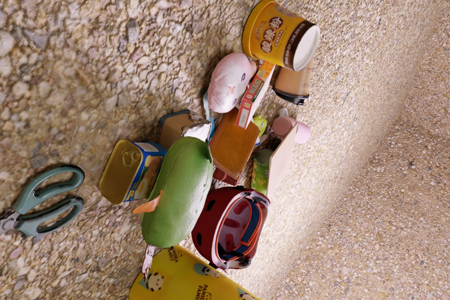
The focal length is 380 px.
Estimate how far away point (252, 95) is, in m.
0.794
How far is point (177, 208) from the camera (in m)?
0.595
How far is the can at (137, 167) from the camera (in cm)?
63.0
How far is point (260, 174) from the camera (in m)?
1.103
